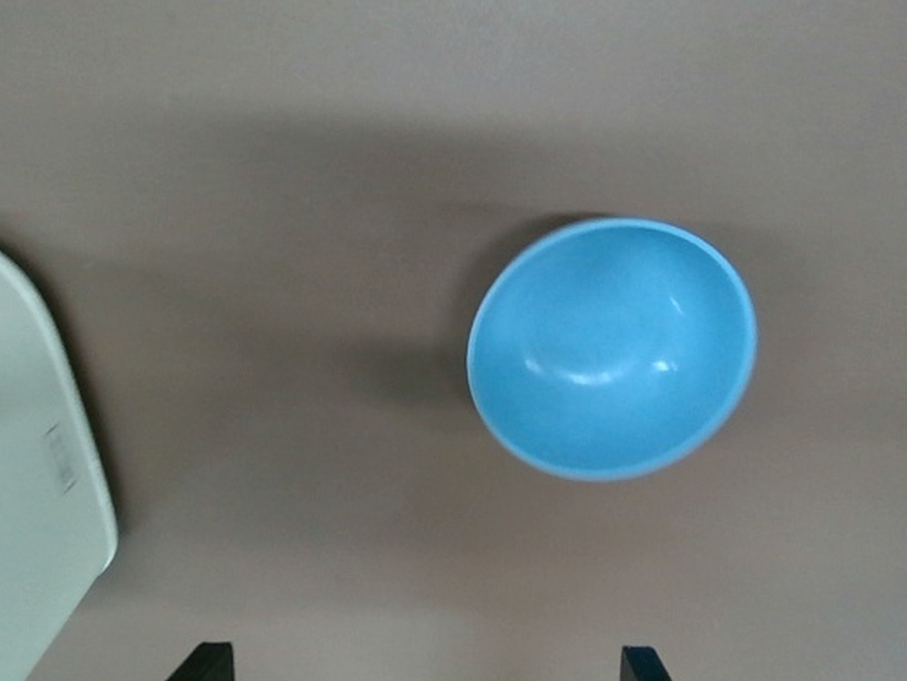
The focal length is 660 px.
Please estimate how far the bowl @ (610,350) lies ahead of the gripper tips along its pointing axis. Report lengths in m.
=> 0.195 m
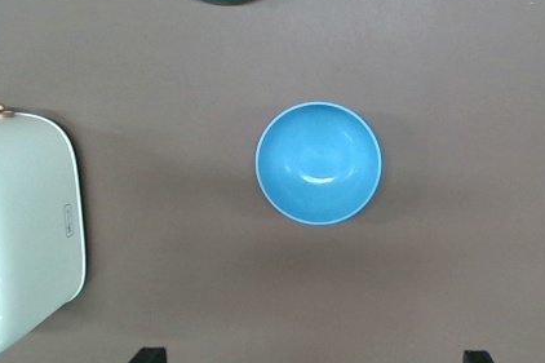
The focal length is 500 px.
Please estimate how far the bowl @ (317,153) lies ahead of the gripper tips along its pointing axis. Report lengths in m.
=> 0.419 m
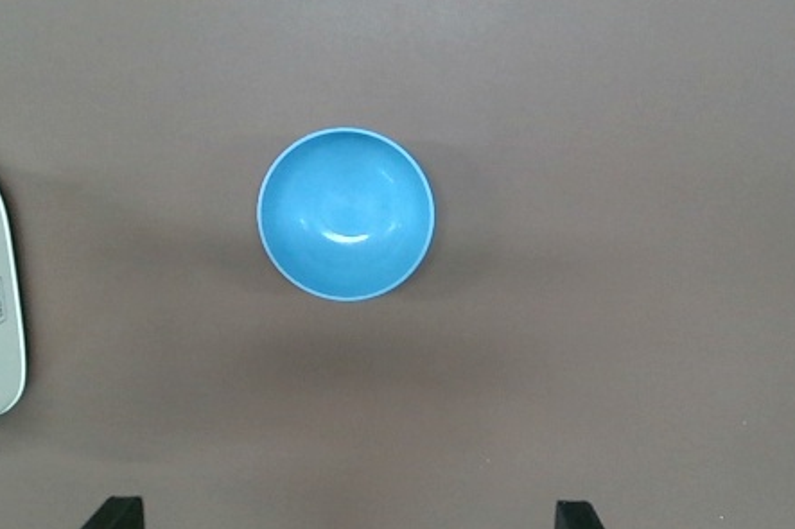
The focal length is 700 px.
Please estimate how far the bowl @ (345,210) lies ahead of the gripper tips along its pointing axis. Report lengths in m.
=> 0.416 m
